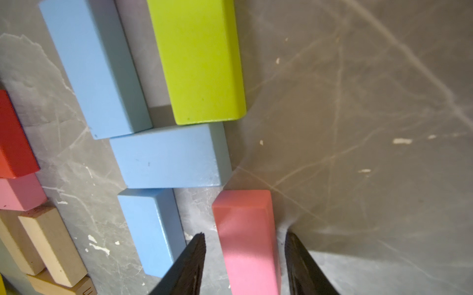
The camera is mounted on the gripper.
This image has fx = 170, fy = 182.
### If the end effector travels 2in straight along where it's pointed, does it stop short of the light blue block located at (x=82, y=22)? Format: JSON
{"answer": false}

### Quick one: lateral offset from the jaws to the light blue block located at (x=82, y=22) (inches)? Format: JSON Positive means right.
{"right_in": -2.8}

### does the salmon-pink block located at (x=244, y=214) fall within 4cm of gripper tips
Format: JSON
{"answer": true}

